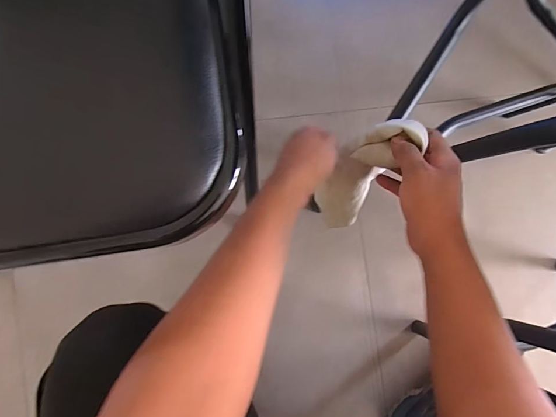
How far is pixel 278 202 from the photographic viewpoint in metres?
0.333

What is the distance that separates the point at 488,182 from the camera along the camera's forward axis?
738 mm

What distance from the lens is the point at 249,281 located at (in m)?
0.288

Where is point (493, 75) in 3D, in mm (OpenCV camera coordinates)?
(448, -276, 754)

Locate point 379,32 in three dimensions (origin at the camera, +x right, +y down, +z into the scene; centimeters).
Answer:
(19.8, -34.0, 70.8)

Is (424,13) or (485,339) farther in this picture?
(424,13)

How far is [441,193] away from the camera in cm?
33.8

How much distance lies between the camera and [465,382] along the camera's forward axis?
0.314 metres

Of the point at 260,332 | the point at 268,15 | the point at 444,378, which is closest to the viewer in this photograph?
the point at 260,332

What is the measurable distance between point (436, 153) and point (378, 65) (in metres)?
0.391

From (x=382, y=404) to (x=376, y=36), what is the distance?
0.697 metres

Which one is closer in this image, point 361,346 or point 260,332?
point 260,332

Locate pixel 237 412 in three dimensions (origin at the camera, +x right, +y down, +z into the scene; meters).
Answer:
(-0.028, 0.144, 0.261)

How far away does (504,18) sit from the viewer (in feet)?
2.338

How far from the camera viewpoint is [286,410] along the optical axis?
66.9cm

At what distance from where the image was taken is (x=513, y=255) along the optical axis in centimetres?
71.4

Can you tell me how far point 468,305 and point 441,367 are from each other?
6.4 centimetres

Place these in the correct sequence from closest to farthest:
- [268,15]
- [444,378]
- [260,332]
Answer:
1. [260,332]
2. [444,378]
3. [268,15]

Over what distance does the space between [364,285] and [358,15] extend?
521 millimetres

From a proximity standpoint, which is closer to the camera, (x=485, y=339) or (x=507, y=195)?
(x=485, y=339)

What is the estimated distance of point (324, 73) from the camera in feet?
2.281

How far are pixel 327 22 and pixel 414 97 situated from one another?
0.328m

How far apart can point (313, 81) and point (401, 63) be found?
17.5 cm
